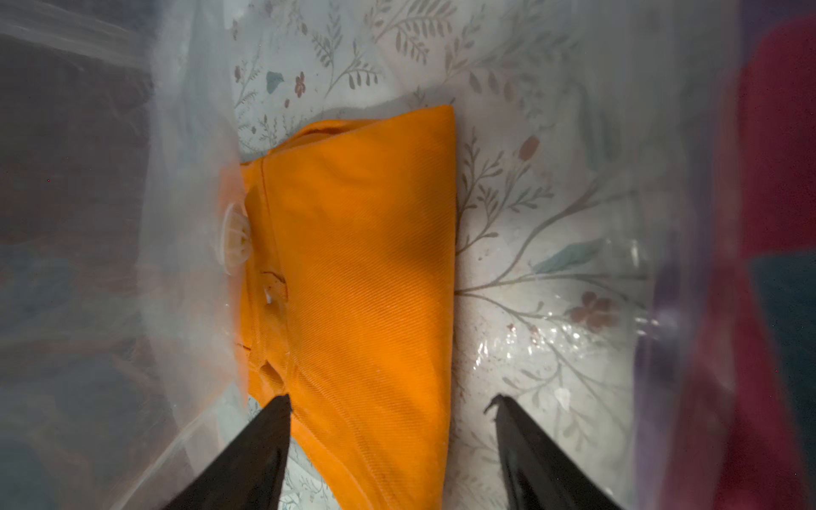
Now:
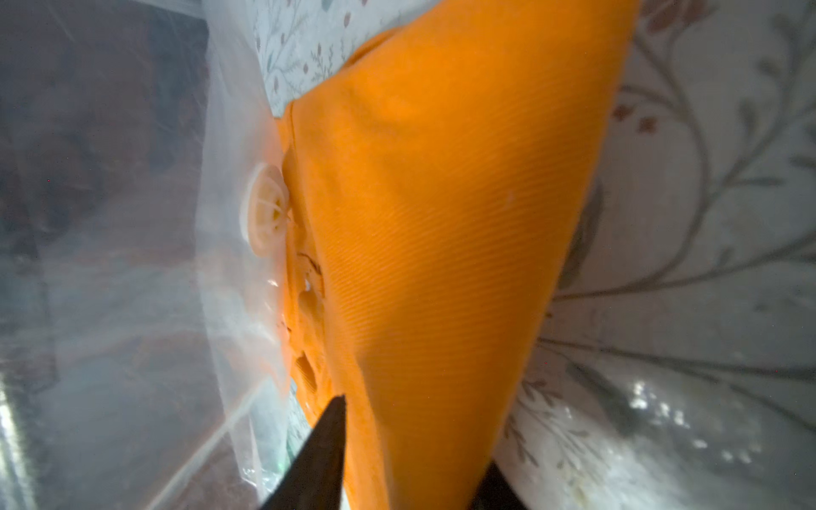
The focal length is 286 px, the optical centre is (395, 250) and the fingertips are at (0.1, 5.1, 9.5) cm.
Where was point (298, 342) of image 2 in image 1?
[259, 354]
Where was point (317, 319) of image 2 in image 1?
[281, 321]
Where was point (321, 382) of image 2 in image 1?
[287, 375]
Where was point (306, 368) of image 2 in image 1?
[270, 371]
